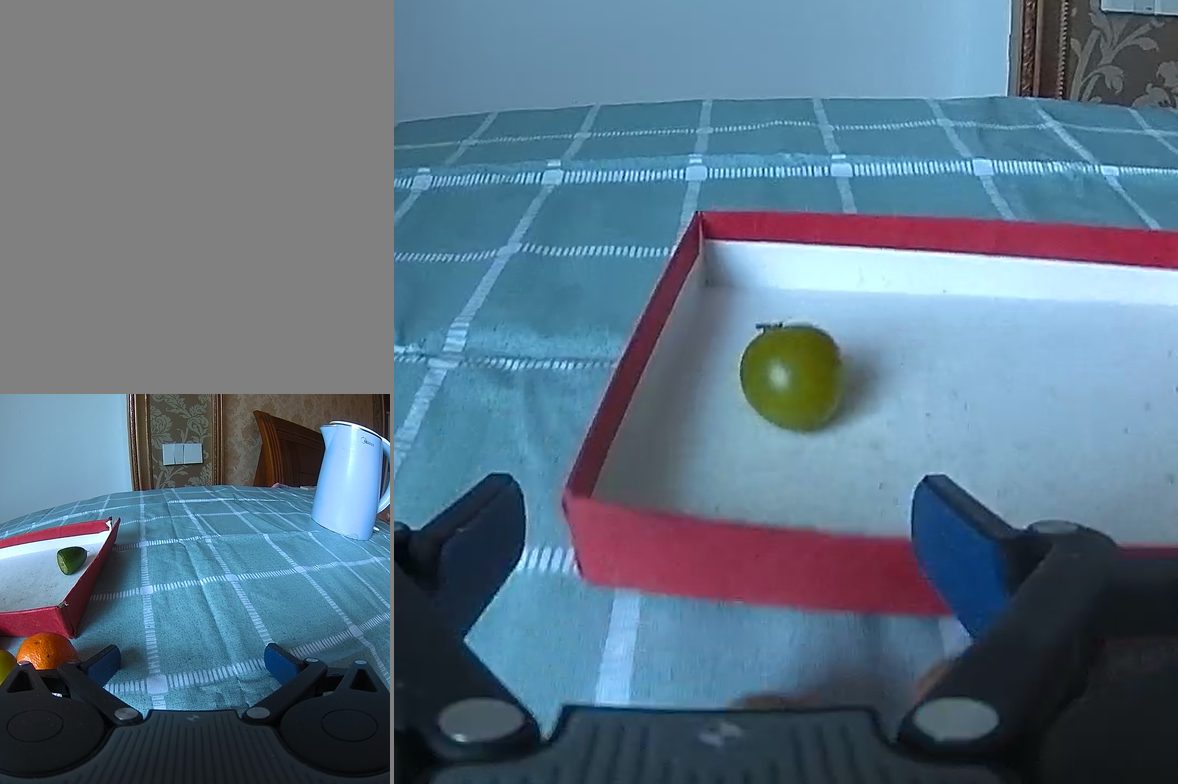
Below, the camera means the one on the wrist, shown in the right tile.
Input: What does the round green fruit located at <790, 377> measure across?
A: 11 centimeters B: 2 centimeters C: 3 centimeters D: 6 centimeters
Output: C
